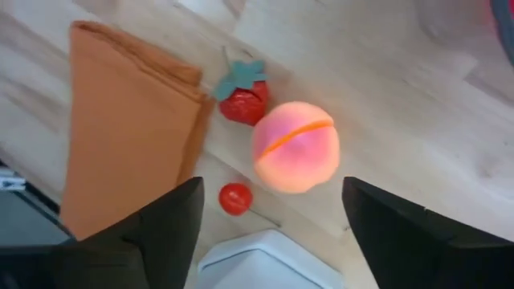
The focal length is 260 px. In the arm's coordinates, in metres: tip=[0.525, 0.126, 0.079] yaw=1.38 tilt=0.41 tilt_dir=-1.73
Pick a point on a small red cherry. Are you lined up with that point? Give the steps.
Small red cherry: pixel (234, 197)
Where the gripper would land: (301, 158)
Error right in the picture ≈ -0.052 m
Error up in the picture ≈ -0.051 m
Picture right, in the arm's axes = (cos(yaw), sin(yaw)) = (cos(1.38), sin(1.38)) = (0.190, 0.982)
Picture up, in the arm's axes = (-sin(yaw), cos(yaw)) = (-0.982, 0.190)
Move = error right * picture right + error up * picture up = -0.052 * (0.190, 0.982) + (-0.051) * (-0.982, 0.190) = (0.040, -0.061) m
New position = tip + move = (0.525, 0.126) + (0.040, -0.061) = (0.565, 0.065) m
Length of the move = sqrt(0.040^2 + (-0.061)^2) = 0.073 m
Lined up (within 0.02 m)? 0.073 >= 0.02, so no
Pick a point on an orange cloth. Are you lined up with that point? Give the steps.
Orange cloth: pixel (121, 129)
Where the gripper would land: (301, 158)
Error right in the picture ≈ -0.152 m
Error up in the picture ≈ -0.009 m, after correcting for the viewing angle (in raw pixels, the point is above the landing spot)
Picture right, in the arm's axes = (cos(yaw), sin(yaw)) = (cos(1.38), sin(1.38)) = (0.190, 0.982)
Picture up, in the arm's axes = (-sin(yaw), cos(yaw)) = (-0.982, 0.190)
Move = error right * picture right + error up * picture up = -0.152 * (0.190, 0.982) + (-0.009) * (-0.982, 0.190) = (-0.020, -0.151) m
New position = tip + move = (0.525, 0.126) + (-0.020, -0.151) = (0.505, -0.025) m
Length of the move = sqrt((-0.020)^2 + (-0.151)^2) = 0.152 m
Lined up (within 0.02 m)? 0.152 >= 0.02, so no
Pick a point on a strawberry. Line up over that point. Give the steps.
Strawberry: pixel (242, 99)
Where the gripper would land: (301, 158)
Error right in the picture ≈ -0.038 m
Error up in the picture ≈ 0.025 m
Picture right, in the arm's axes = (cos(yaw), sin(yaw)) = (cos(1.38), sin(1.38)) = (0.190, 0.982)
Picture up, in the arm's axes = (-sin(yaw), cos(yaw)) = (-0.982, 0.190)
Move = error right * picture right + error up * picture up = -0.038 * (0.190, 0.982) + 0.025 * (-0.982, 0.190) = (-0.032, -0.033) m
New position = tip + move = (0.525, 0.126) + (-0.032, -0.033) = (0.493, 0.093) m
Length of the move = sqrt((-0.032)^2 + (-0.033)^2) = 0.046 m
Already lined up (within 0.02 m)? 0.046 >= 0.02, so no
